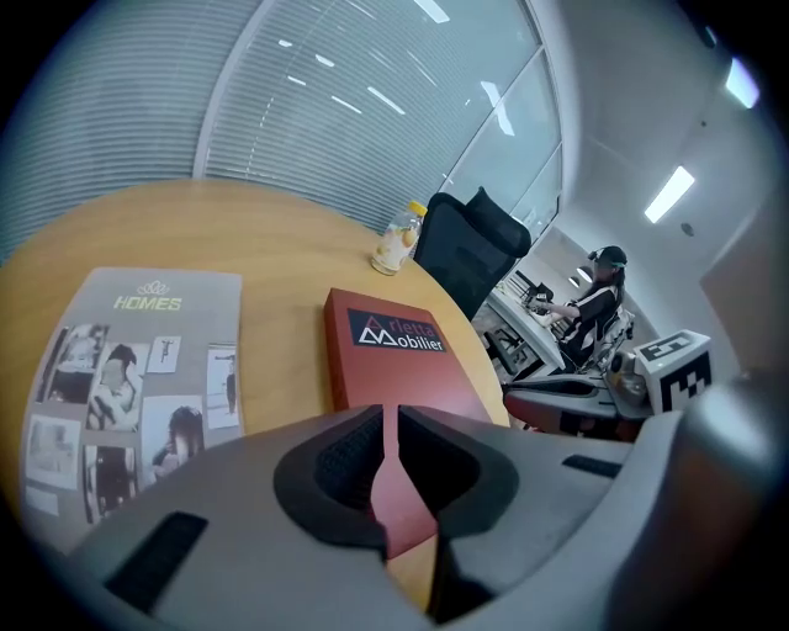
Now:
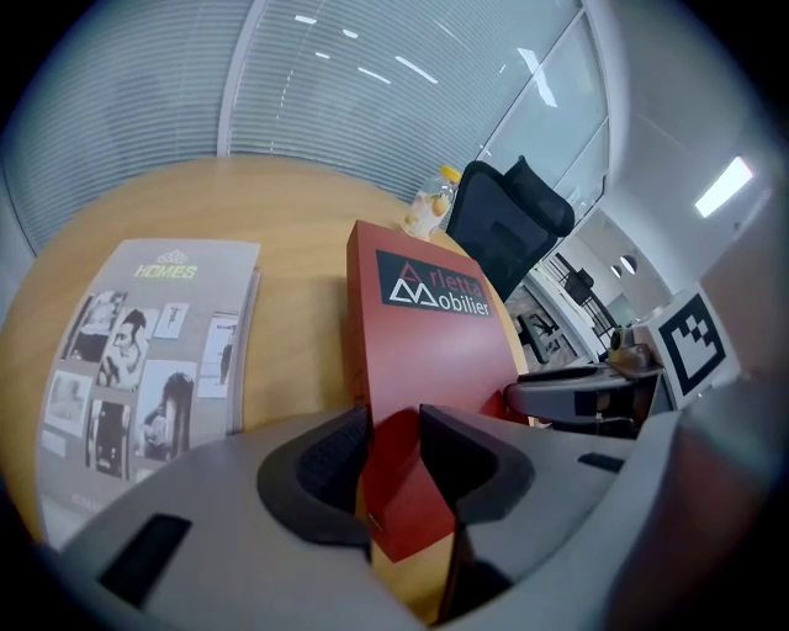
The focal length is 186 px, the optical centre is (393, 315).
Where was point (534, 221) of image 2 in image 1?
[493, 245]
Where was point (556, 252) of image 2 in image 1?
[516, 270]
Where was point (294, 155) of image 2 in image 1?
[268, 182]
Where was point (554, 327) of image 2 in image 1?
[519, 339]
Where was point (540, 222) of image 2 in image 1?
[499, 246]
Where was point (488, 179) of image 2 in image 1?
[451, 208]
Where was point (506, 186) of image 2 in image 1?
[467, 215]
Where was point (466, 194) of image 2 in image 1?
[431, 222]
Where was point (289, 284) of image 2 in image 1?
[273, 314]
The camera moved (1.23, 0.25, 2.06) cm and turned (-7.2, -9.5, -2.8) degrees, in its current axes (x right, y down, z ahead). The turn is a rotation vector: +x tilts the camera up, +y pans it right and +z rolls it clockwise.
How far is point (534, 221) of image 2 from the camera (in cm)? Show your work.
Same point in image 1: (493, 245)
Lens distortion: too large to triangulate
Depth by eye ≈ 54.8 cm
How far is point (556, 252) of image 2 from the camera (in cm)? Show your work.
Same point in image 1: (516, 270)
Lens distortion: too large to triangulate
Depth by eye ≈ 264.1 cm
